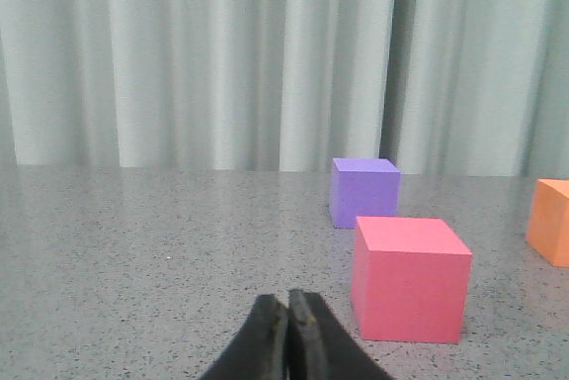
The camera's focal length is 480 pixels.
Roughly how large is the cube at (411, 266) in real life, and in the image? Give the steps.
Physical span ≈ 8.2 cm
Edges: (408, 340), (414, 218)
Span in the image = √((414 - 408)² + (340 - 218)²) = 122 px
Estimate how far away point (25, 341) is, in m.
0.290
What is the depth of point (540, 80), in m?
0.700
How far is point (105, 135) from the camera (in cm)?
70.9
